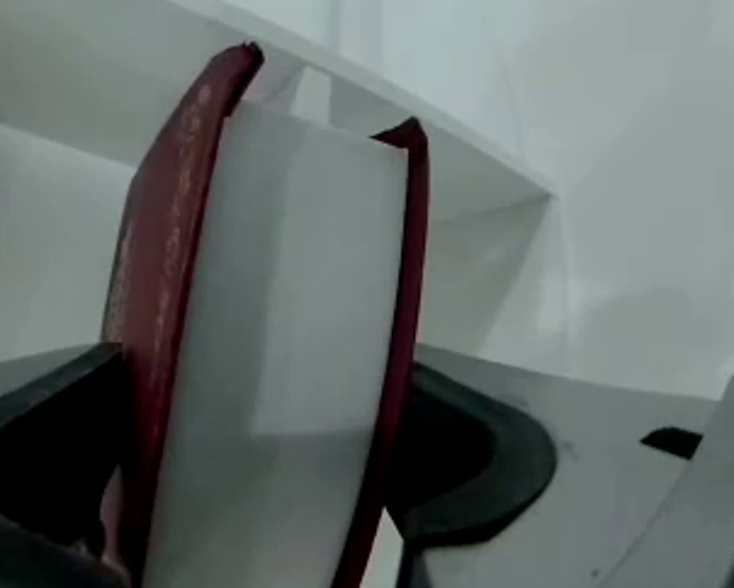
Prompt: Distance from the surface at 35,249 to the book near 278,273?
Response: The actual distance between the book near 278,273 and the surface at 35,249 is close to 28.3 cm.

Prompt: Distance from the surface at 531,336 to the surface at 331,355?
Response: The actual distance between the surface at 331,355 and the surface at 531,336 is close to 25.7 cm.

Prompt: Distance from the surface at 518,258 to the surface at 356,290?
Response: The actual distance between the surface at 356,290 and the surface at 518,258 is close to 26.6 cm.

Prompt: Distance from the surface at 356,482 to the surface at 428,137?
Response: The actual distance between the surface at 428,137 and the surface at 356,482 is close to 18.8 cm.

